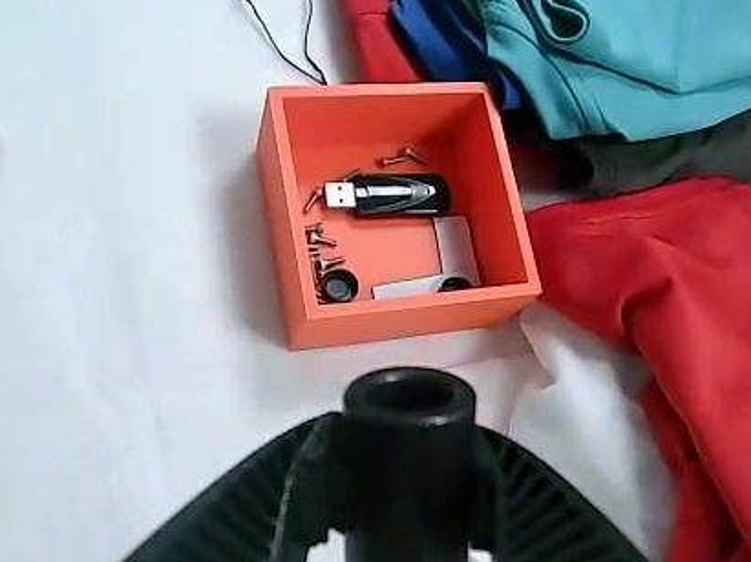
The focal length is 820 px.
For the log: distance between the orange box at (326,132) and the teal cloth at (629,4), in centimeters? 15.5 centimeters
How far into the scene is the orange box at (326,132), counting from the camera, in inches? 14.5 inches
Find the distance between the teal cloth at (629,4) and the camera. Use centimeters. 38.7 centimeters
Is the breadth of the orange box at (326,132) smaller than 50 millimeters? No
